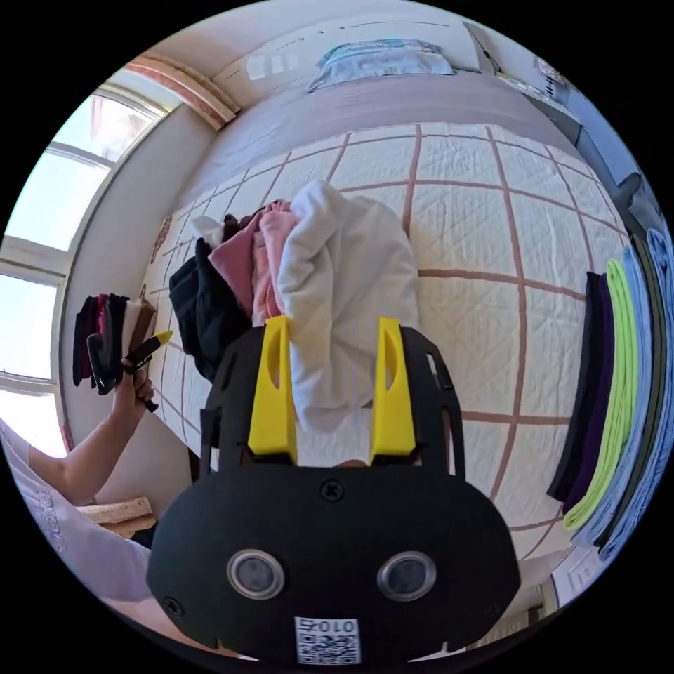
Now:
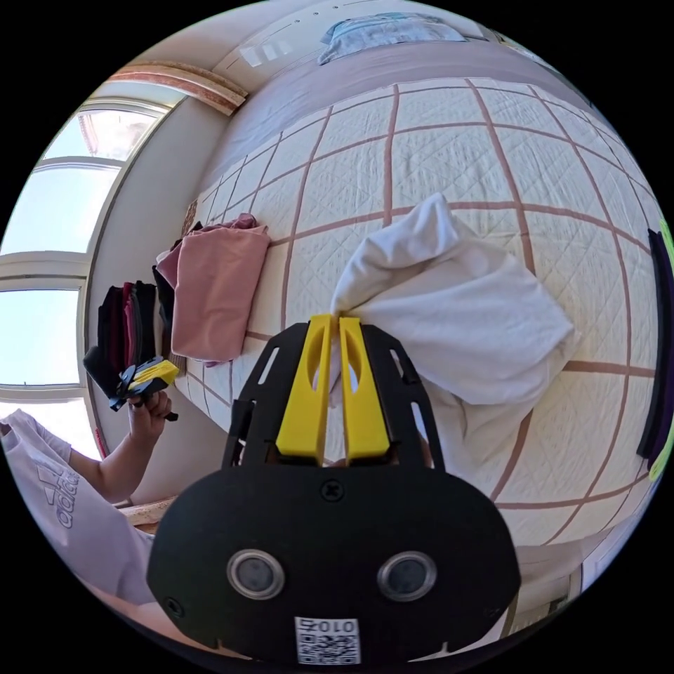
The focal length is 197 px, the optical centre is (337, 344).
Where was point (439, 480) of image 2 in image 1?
on the gripper
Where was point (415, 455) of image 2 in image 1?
on the gripper
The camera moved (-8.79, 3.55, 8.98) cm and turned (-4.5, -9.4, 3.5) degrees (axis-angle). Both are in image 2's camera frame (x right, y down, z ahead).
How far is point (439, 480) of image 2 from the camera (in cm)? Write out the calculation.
Match in image 1: it moves with the camera, so can't triangulate
Depth ≈ 4.5 cm
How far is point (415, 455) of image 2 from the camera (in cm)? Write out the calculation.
Match in image 1: it moves with the camera, so can't triangulate
Depth ≈ 5.7 cm
